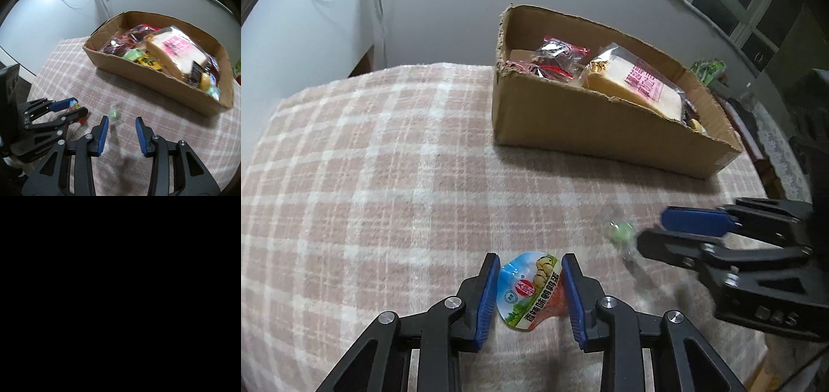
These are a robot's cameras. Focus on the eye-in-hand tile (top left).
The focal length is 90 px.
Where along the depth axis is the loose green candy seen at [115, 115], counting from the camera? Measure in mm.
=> Approx. 143 mm.
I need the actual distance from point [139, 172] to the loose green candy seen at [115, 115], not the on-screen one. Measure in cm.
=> Approx. 10.3 cm.
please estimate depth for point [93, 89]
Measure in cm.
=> Approx. 17.5 cm.
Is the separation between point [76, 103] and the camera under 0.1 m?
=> No.
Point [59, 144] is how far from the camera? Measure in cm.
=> Approx. 5.8 cm.
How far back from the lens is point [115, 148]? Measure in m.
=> Approx. 0.128 m.
